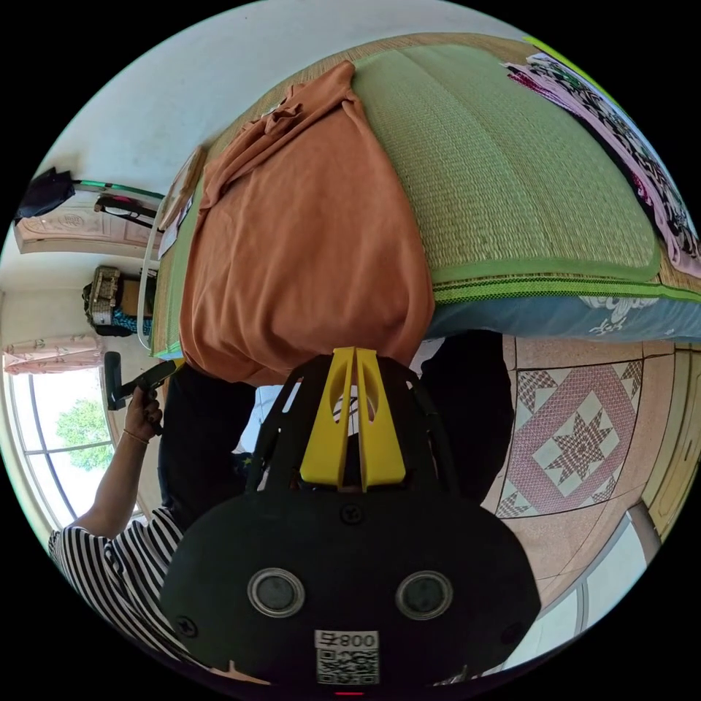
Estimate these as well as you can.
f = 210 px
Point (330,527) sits 41 mm from the camera.
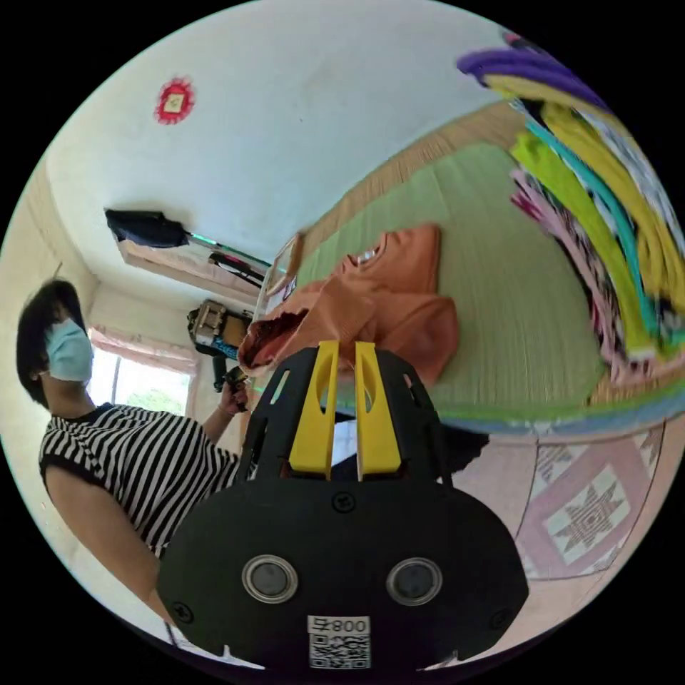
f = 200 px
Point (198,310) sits 2299 mm from the camera.
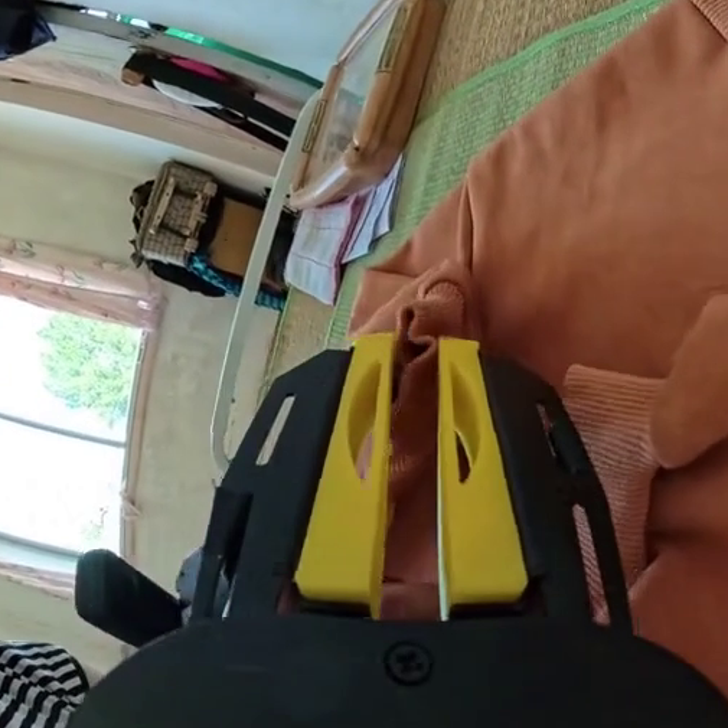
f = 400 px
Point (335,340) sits 541 mm from the camera.
